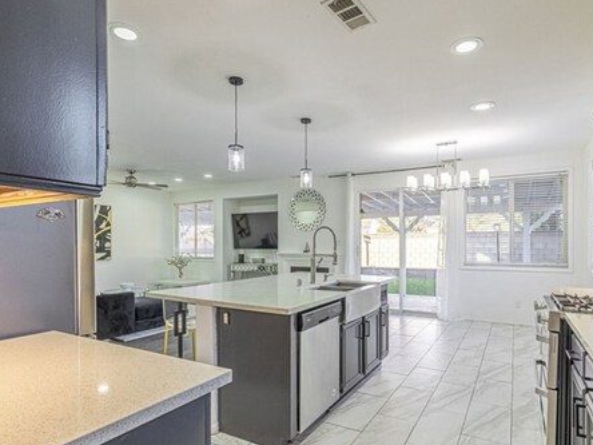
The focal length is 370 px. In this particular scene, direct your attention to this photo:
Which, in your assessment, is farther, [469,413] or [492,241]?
[492,241]

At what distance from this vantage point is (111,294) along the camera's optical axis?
15.9ft

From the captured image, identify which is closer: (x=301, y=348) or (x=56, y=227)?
(x=56, y=227)

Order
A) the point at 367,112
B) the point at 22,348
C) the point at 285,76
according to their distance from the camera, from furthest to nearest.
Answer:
the point at 367,112, the point at 285,76, the point at 22,348

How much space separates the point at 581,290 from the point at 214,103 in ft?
11.6

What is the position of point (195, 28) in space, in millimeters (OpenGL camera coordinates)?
(-573, 1115, -2248)

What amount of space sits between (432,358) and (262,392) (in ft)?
7.71

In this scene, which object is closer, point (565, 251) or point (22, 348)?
point (22, 348)

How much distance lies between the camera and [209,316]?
8.27ft

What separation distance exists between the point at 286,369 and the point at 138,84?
2.49 meters

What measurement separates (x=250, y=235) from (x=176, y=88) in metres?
5.39

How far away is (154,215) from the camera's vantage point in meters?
8.89

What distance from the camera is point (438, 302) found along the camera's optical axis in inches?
226

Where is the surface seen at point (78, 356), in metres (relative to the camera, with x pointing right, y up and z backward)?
(-0.72, -0.45, -1.24)

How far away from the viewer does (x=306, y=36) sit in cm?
228

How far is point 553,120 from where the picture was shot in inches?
146

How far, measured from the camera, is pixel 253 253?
8383mm

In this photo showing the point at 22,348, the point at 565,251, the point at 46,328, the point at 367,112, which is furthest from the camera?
the point at 565,251

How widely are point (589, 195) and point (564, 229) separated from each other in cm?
58

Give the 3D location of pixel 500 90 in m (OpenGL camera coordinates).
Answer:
(1.68, 1.08, -2.97)

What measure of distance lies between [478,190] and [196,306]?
4804mm

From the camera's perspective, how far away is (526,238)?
5.26 metres

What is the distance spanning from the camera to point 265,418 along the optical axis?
90.3 inches
